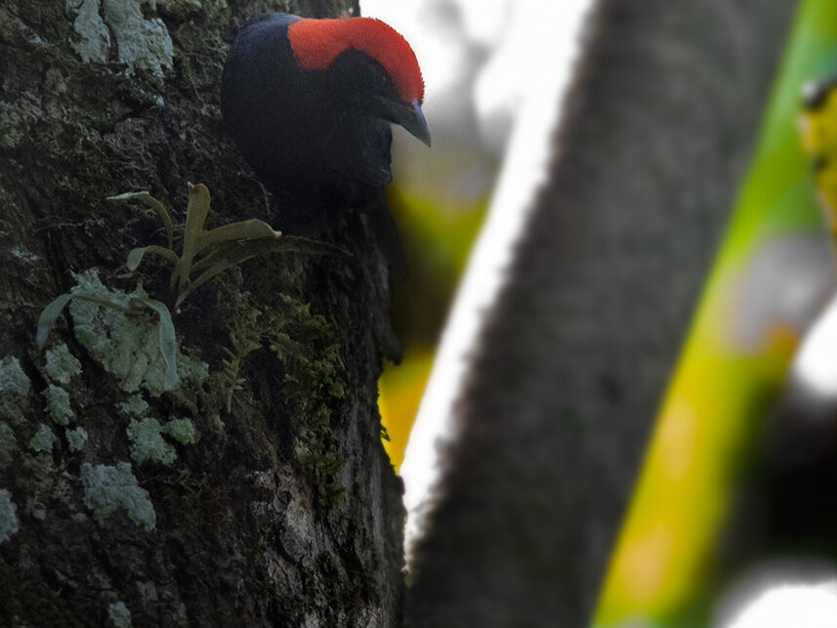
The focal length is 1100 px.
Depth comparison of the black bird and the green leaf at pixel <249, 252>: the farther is the black bird.
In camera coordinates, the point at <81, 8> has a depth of 10.0 inches.
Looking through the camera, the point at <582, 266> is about 9.7 inches away.
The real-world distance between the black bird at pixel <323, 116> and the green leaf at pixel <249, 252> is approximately 3.1 inches.
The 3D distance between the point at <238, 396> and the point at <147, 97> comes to 3.0 inches.
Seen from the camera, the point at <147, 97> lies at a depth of 10.2 inches.
